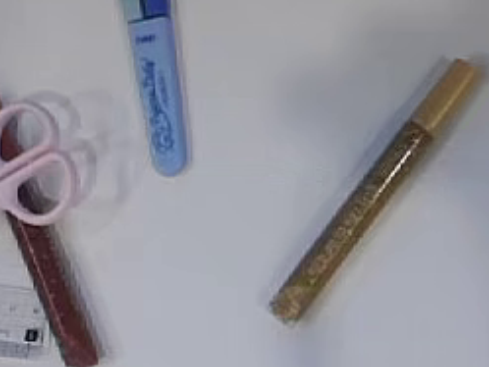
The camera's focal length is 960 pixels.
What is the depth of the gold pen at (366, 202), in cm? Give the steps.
Physical span ≈ 13.0 cm
Opposite edges: (278, 318), (471, 65)
Span in pixels = sqrt((471 - 278)^2 + (318 - 65)^2) = 318 px
Distance from the camera = focal length * physical span / span in pixels = 960 * 13.0 / 318 = 39.2 cm
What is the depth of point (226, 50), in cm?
42.0
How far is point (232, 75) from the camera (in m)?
0.419
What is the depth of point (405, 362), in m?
0.396
